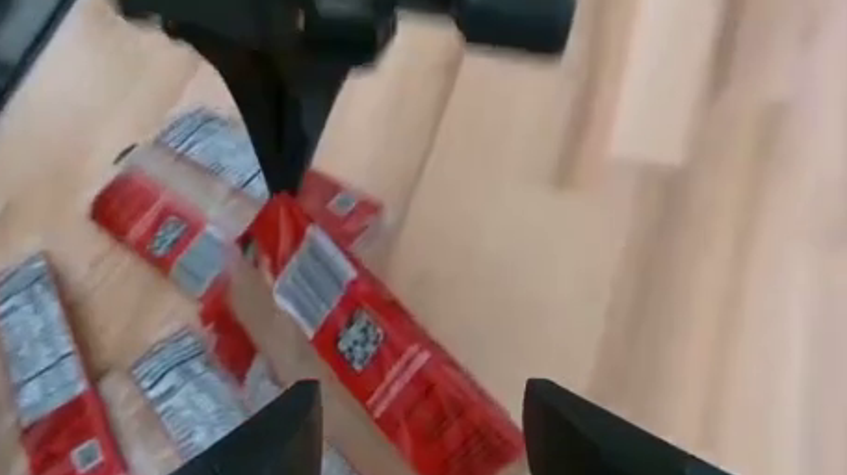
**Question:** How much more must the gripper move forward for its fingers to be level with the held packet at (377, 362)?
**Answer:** 10.4 cm forward.

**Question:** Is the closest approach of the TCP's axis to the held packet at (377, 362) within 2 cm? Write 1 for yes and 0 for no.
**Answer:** 0

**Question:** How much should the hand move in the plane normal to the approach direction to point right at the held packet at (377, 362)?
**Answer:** 0.9 cm left and 4.4 cm down.

